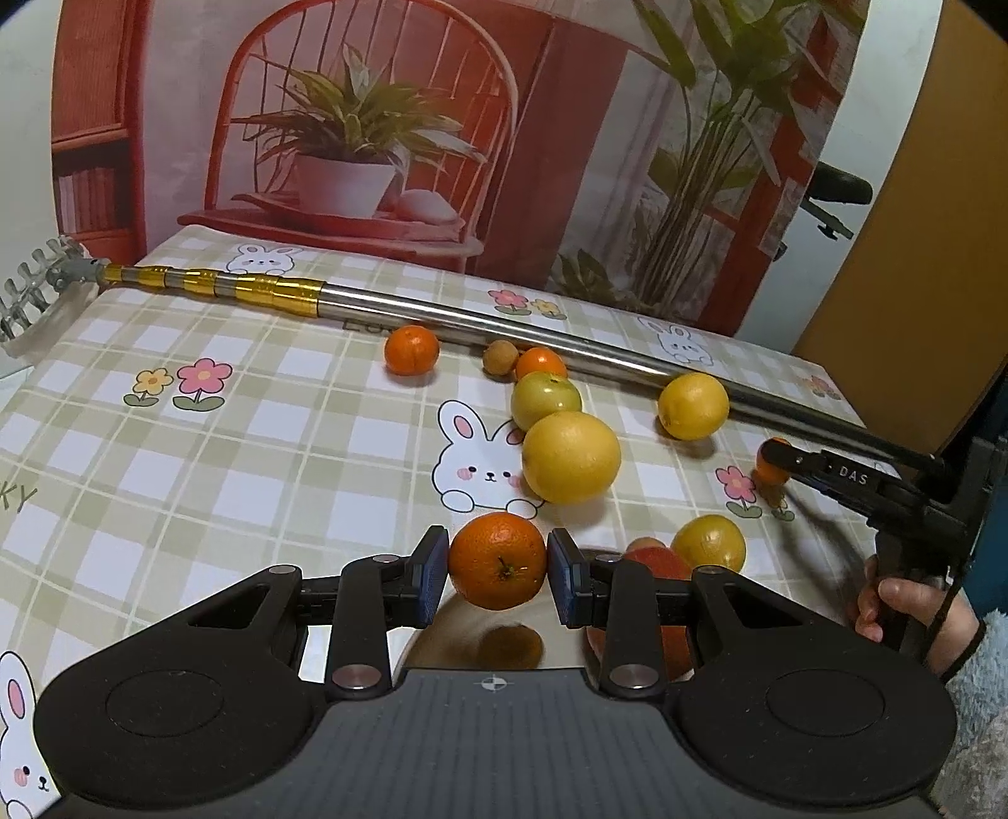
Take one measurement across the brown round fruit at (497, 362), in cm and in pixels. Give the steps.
True size ≈ 3.0 cm
Opposite edges: (491, 376), (508, 340)
Apparent size = sqrt((508 - 491)^2 + (376 - 340)^2) = 40 px
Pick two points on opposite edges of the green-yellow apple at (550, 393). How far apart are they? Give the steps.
True size ≈ 4.5 cm
Opposite edges: (510, 409), (574, 384)
Apparent size = sqrt((574 - 510)^2 + (409 - 384)^2) = 69 px
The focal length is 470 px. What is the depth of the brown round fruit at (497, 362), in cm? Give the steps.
Distance from the camera = focal length * true size / apparent size = 470 * 3.0 / 40 = 35.2 cm
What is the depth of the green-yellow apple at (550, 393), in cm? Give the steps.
Distance from the camera = focal length * true size / apparent size = 470 * 4.5 / 69 = 30.7 cm
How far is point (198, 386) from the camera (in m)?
0.274
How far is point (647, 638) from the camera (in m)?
0.069
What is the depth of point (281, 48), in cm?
41.2
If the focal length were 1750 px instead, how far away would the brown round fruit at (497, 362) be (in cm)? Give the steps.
Distance from the camera = focal length * true size / apparent size = 1750 * 3.0 / 40 = 131.2 cm
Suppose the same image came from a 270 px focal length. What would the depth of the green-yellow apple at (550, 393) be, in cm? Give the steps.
Distance from the camera = focal length * true size / apparent size = 270 * 4.5 / 69 = 17.6 cm
